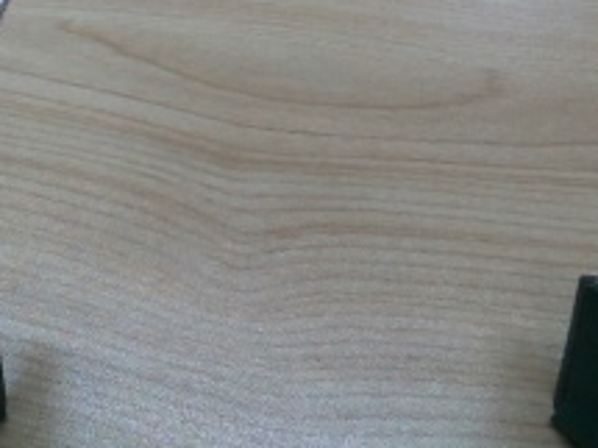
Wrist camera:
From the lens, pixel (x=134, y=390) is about 3.7 inches away.
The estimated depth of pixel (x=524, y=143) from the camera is 5.1 inches.
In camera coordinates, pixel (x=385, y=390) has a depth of 3.9 inches.
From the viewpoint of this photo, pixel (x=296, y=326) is 4.1 inches away.
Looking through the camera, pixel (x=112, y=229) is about 4.3 inches away.
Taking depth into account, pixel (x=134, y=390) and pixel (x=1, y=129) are 2.4 inches apart.
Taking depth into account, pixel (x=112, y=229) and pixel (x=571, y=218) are 3.4 inches apart.
